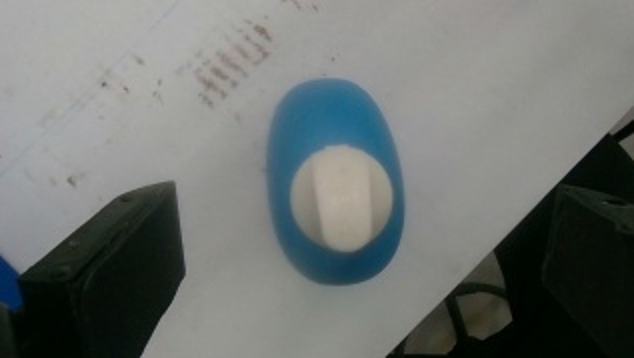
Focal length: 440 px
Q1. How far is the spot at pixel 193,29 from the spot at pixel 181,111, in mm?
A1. 63

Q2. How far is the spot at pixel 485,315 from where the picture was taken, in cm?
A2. 89.9

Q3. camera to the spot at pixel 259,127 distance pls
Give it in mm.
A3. 325

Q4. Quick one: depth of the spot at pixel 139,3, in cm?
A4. 32.6

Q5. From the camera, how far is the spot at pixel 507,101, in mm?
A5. 330

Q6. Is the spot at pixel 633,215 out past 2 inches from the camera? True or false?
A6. True

